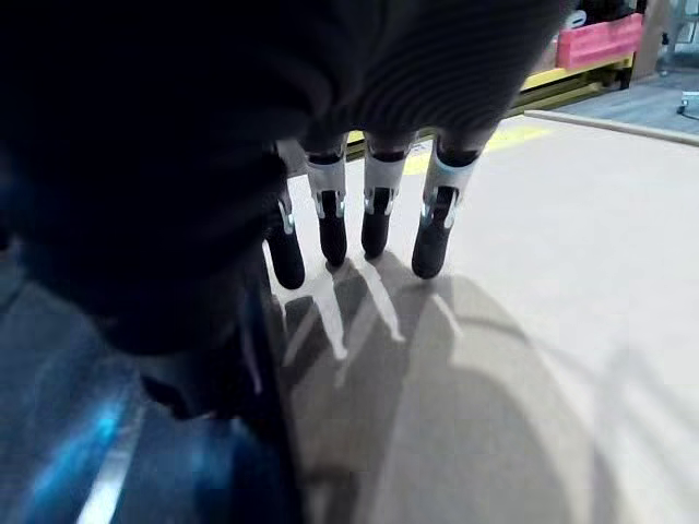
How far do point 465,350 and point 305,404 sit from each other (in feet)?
0.205

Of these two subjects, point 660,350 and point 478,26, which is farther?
point 660,350

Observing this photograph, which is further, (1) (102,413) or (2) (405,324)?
(2) (405,324)

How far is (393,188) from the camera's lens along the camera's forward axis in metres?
0.134

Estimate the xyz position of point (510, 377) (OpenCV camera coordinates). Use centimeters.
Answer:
(6.1, 3.4, 11.9)

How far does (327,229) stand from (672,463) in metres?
0.127

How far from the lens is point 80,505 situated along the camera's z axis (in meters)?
0.080

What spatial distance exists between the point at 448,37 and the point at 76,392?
0.135m

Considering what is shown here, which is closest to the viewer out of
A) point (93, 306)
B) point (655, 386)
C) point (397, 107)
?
point (93, 306)

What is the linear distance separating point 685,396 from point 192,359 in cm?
13.8

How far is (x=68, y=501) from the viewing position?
0.082 m

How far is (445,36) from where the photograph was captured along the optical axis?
70 mm

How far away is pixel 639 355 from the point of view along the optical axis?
0.114 meters

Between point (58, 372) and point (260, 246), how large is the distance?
9.4 centimetres

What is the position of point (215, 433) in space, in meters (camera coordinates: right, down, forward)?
(-0.029, 0.039, 0.087)

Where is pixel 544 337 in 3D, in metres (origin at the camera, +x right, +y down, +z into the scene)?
(0.077, 0.022, 0.125)

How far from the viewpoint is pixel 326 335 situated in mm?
134

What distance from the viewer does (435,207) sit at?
0.125 metres

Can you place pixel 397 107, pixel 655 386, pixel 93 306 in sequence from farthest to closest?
pixel 655 386, pixel 397 107, pixel 93 306

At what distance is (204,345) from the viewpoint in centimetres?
7.4

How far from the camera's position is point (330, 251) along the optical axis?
15.2 cm

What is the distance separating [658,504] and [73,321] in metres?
0.191

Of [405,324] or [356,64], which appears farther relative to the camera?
[405,324]
